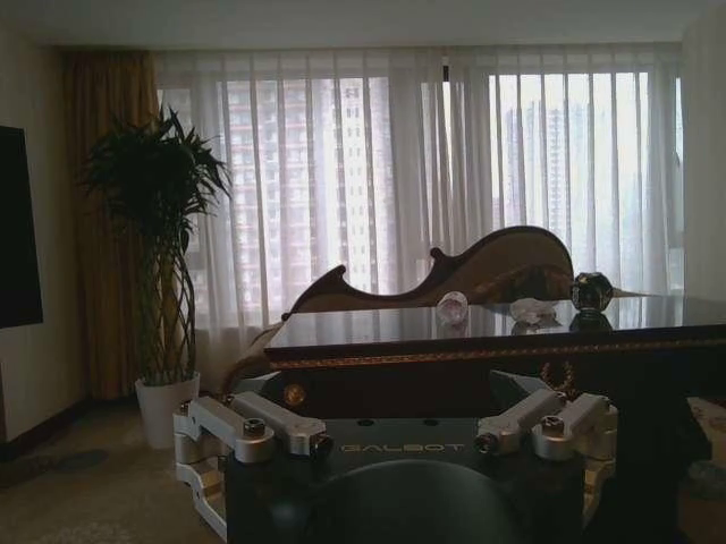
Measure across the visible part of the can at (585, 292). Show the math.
Actual size ≈ 9.2 cm
Edges: (571, 292), (611, 292)
Size in pixels = 611 - 571 = 40 px
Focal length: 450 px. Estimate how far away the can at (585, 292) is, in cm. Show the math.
Depth = focal length · actual size / size in pixels = 450 · 9.2 / 40 = 103.5 cm
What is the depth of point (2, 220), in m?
2.00
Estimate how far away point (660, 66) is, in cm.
313.5
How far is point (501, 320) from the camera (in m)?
1.07
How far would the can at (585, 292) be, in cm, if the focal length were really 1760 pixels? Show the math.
Depth = focal length · actual size / size in pixels = 1760 · 9.2 / 40 = 404.8 cm
